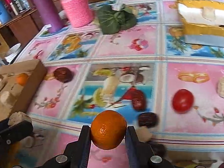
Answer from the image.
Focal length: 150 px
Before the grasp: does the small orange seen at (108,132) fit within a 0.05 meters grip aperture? yes
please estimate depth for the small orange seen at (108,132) 10.8 centimeters
